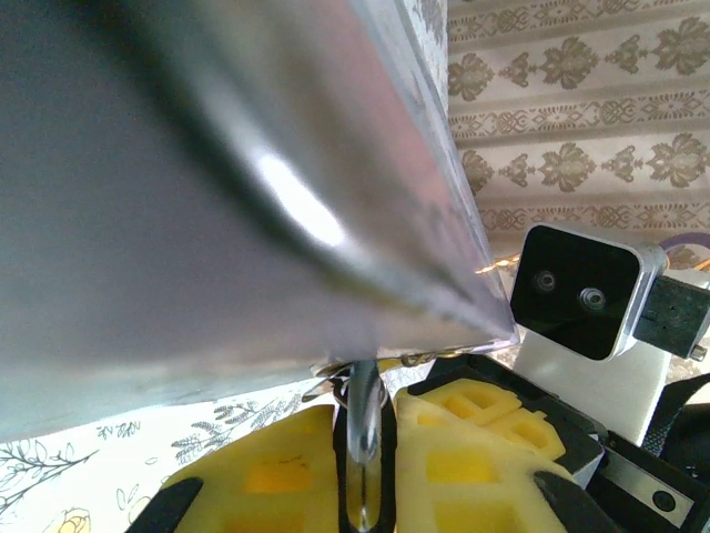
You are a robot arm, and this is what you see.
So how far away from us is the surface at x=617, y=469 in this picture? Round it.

The camera is 15 cm from the surface at x=617, y=469.

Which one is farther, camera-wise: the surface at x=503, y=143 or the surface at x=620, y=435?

The surface at x=503, y=143 sits farther back.

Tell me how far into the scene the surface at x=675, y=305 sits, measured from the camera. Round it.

It's roughly 14 cm from the lens.

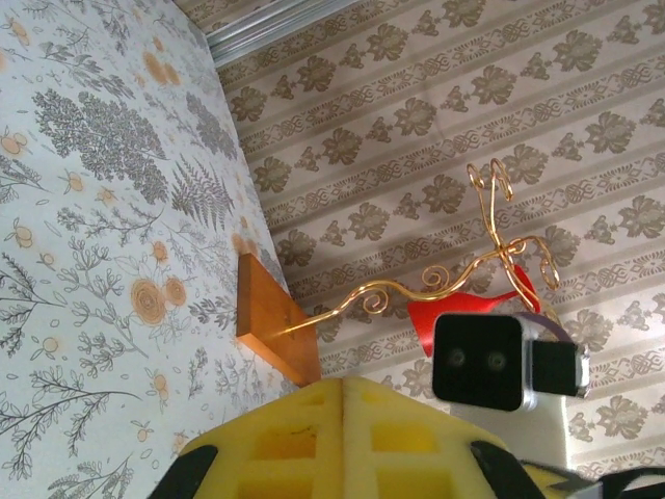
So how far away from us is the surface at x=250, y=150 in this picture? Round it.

The camera is 74 cm from the surface at x=250, y=150.

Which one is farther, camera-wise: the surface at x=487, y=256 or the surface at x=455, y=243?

The surface at x=455, y=243 sits farther back.

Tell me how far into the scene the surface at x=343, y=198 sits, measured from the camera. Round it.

It's roughly 71 cm from the lens.

